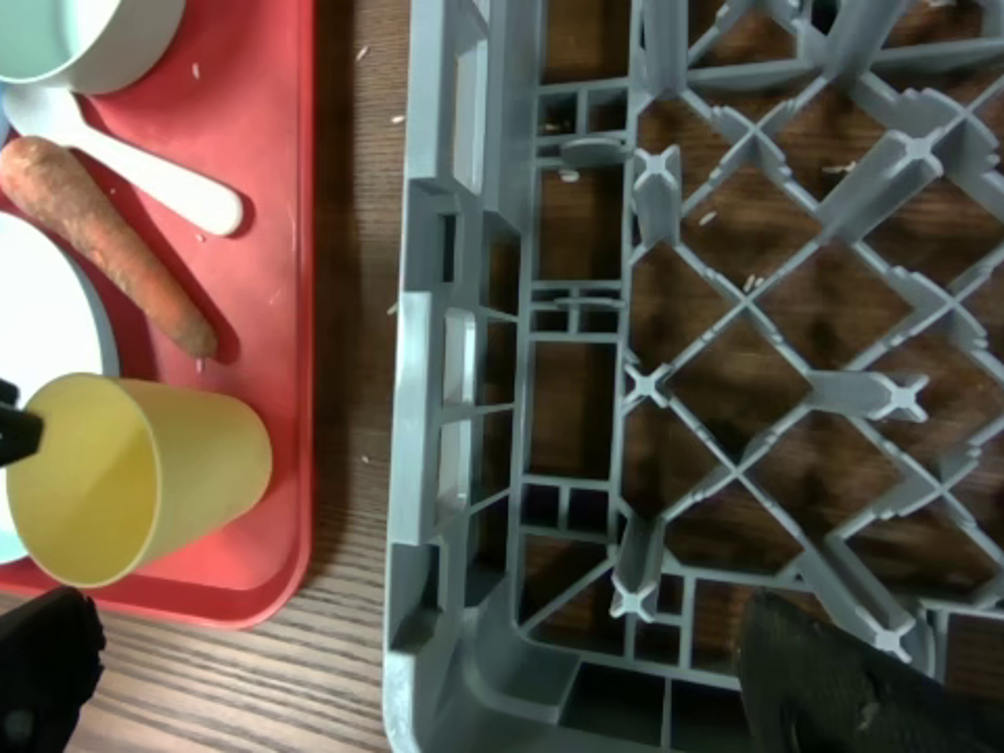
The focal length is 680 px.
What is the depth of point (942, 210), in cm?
21.5
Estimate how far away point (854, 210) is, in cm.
17.4
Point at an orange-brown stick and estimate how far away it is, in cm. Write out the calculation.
Position in the image: (47, 180)
Edges: (8, 144), (215, 351)
Apparent size = √((215 − 8)² + (351 − 144)²) = 293 px
Physical size ≈ 14.0 cm
Distance = focal length × physical size / apparent size = 680 × 14.0 / 293 = 32.5 cm
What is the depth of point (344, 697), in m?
0.297
